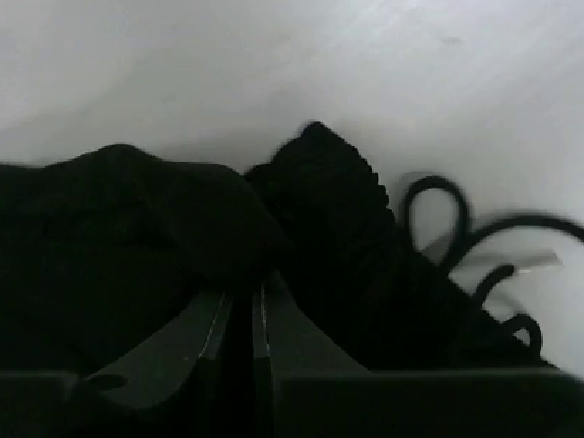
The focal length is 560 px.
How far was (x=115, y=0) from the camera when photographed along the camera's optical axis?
0.240 metres

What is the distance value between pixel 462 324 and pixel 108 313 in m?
0.120

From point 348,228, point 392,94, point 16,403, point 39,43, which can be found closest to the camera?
point 16,403

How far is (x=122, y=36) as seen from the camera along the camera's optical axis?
244 millimetres

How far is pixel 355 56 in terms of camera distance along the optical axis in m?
0.219

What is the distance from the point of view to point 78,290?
0.196 meters

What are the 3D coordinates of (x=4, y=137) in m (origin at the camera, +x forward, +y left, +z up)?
(0.278, 0.146, 0.042)

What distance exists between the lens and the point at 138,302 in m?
0.188

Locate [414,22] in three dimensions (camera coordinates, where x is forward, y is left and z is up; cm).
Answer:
(21.0, -4.6, 7.4)

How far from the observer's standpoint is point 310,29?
0.221 meters

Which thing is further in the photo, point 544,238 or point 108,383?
point 544,238

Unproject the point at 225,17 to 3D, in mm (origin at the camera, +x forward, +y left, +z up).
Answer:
(229, 28, 83)

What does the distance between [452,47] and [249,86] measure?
0.082m

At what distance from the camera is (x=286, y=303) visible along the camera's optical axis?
0.110m

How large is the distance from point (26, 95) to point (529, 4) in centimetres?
22.5

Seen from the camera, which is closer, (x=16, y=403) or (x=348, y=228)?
(x=16, y=403)

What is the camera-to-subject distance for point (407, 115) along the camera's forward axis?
8.70 inches

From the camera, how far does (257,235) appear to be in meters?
0.144

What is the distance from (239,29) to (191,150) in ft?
0.189

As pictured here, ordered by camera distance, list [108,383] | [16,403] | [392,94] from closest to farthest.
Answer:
[16,403] < [108,383] < [392,94]

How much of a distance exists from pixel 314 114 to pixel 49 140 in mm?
135

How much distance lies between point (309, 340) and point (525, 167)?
155mm

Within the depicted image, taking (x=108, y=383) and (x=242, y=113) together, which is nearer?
(x=108, y=383)
